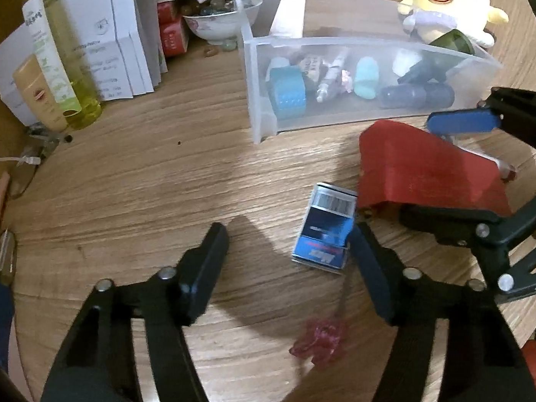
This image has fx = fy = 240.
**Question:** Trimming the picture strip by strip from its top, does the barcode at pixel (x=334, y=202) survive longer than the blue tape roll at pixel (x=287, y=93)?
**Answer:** Yes

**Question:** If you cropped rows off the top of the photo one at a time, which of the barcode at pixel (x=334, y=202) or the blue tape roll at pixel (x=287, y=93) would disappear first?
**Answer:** The blue tape roll

